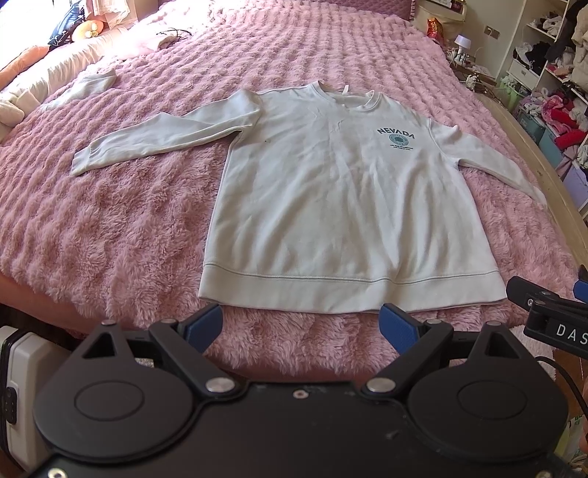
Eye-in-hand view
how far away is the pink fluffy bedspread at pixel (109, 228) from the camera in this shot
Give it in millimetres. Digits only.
366
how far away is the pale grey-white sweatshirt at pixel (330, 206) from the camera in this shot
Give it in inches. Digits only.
16.8
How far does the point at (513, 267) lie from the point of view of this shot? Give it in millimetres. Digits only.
379
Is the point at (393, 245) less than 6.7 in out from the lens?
no
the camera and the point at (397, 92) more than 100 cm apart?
no
